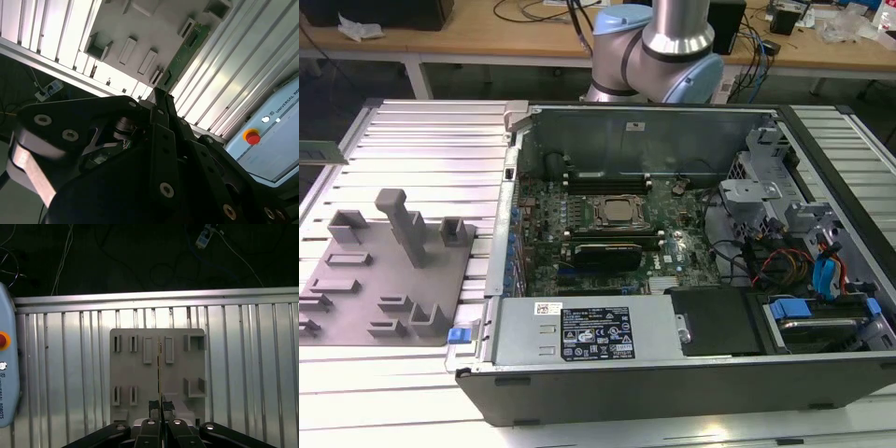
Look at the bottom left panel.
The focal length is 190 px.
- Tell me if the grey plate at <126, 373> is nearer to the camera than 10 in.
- No.
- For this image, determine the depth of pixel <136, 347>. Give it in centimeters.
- Estimated at 39.6 cm.
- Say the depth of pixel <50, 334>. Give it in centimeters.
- Around 40.5 cm.
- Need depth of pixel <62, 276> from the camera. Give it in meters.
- I'd estimate 1.231 m.
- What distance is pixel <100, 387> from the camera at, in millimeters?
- Approximately 405 mm.
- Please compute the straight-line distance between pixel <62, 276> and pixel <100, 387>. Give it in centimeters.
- About 108.9 cm apart.
